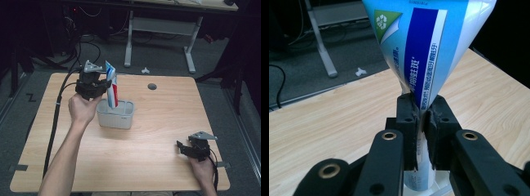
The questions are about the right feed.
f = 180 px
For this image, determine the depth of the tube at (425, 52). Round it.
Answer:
Around 3in.
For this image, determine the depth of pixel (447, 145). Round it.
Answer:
Around 3in.
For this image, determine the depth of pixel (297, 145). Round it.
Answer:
Around 14in.
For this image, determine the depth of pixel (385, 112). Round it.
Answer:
Around 16in.
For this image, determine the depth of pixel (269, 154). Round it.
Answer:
Around 13in.
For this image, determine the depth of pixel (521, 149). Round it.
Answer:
Around 14in.
